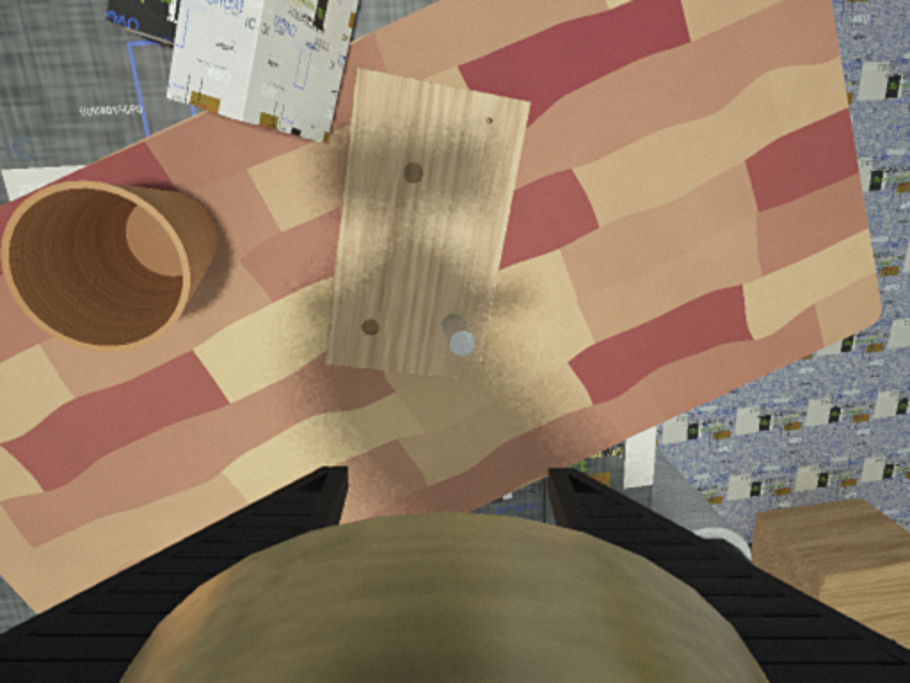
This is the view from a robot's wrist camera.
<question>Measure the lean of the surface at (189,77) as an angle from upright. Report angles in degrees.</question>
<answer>~66 degrees</answer>
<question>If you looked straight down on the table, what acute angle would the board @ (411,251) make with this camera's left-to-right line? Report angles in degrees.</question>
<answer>~80 degrees</answer>
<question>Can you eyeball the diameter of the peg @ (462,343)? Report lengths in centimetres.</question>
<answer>~1.6cm</answer>
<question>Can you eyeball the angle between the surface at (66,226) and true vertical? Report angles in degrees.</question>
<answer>~7 degrees</answer>
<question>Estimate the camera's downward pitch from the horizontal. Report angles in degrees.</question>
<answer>~70 degrees</answer>
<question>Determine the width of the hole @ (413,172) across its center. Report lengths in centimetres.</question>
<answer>~1.3cm</answer>
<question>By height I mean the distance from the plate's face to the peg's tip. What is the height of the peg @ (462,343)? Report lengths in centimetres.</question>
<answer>~3.9cm</answer>
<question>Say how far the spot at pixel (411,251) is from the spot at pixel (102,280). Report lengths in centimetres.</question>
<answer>~17.6cm</answer>
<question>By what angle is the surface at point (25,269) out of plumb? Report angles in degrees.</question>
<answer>~7 degrees</answer>
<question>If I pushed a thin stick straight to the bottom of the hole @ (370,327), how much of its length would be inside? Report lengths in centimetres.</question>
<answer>~0.5cm</answer>
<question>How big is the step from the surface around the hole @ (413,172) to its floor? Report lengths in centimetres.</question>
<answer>~0.6cm</answer>
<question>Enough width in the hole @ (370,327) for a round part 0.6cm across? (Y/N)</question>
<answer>Y</answer>
